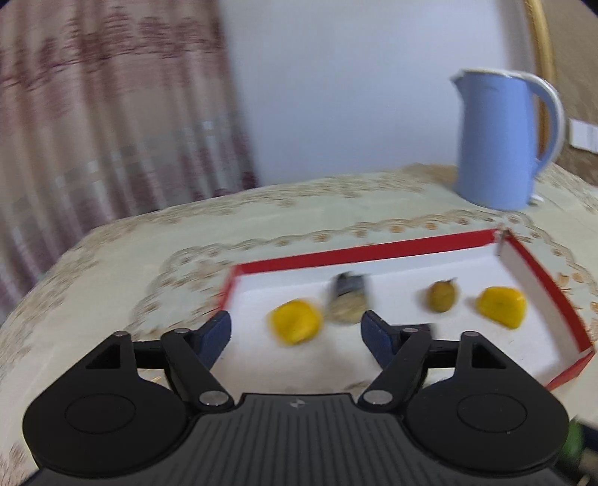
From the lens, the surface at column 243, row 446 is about 2 inches away.
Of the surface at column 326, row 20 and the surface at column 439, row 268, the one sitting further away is the surface at column 326, row 20.
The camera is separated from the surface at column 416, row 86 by 34 inches.
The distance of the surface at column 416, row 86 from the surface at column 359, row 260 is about 37 inches.
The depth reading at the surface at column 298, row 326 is 9 inches.
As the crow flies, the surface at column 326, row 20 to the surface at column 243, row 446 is 49 inches.
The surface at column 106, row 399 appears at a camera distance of 2 inches.
